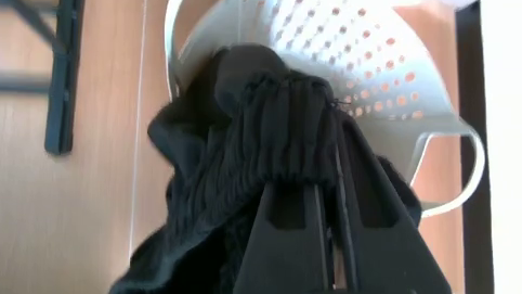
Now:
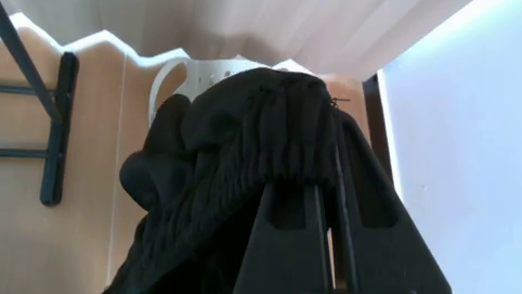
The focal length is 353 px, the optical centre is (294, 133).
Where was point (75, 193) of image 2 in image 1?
[88, 142]
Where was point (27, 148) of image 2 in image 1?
[27, 79]
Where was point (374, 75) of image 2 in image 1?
[475, 1]
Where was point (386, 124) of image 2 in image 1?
[488, 67]
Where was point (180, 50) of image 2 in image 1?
out of view
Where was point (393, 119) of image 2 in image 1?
[501, 61]
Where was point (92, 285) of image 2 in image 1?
[112, 256]
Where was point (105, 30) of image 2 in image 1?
out of view
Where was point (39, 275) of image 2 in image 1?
[49, 239]
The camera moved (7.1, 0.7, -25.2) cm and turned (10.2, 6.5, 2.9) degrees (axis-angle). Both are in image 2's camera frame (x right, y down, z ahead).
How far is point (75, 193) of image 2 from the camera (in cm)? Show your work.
Same point in image 1: (88, 142)
Lens distortion: small
With the camera's turn undone = (88, 142) rotated by (-10.2, -6.5, -2.9) degrees = (27, 222)
Disparity in x = 27 − 75 = -48 px
Pixels from centre = 27 − 294 = -267 px
Depth = (focal length × move right − pixels from centre × move ahead) / disparity = (353 × 7.1 − (-267) × (-25.2)) / (-48) = (2506.3 − 6728.4) / (-48) = -4222.1 / (-48) = 88.0 cm
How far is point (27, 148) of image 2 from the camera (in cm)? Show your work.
Same point in image 1: (27, 79)
Lens distortion: small
With the camera's turn undone = (27, 79) rotated by (-10.2, -6.5, -2.9) degrees = (-40, 156)
Disparity in x = -40 − 27 = -67 px
Pixels from centre = -40 − 294 = -334 px
Depth = (focal length × move right − pixels from centre × move ahead) / disparity = (353 × 7.1 − (-334) × (-25.2)) / (-67) = (2506.3 − 8416.8) / (-67) = -5910.5 / (-67) = 88.2 cm
